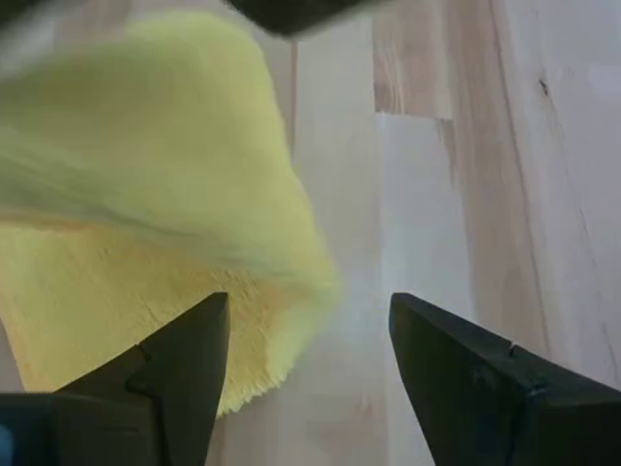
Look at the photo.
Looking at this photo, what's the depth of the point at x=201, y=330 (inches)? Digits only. 3.1
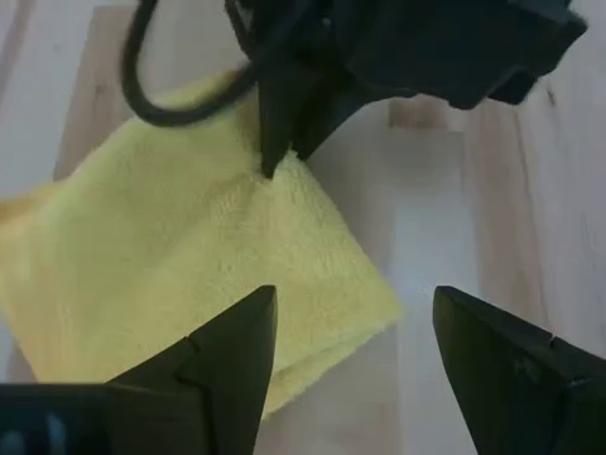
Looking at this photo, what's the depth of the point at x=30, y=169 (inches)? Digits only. 8.4
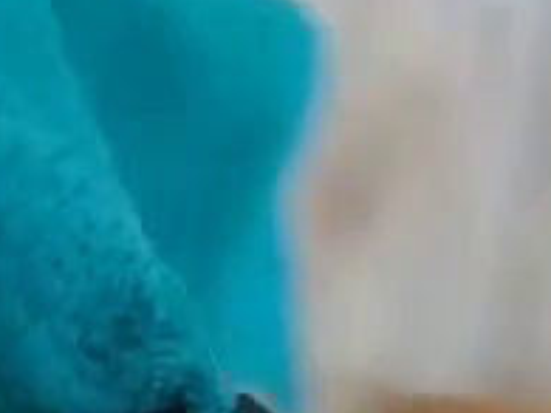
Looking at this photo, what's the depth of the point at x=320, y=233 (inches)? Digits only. 9.4
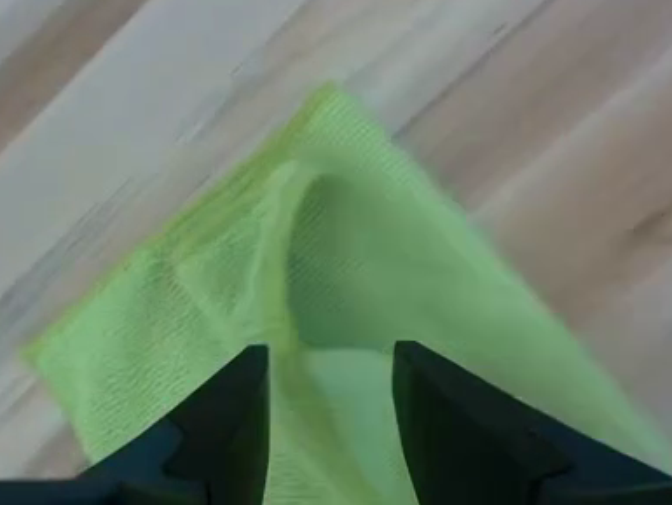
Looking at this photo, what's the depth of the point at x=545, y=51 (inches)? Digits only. 6.9
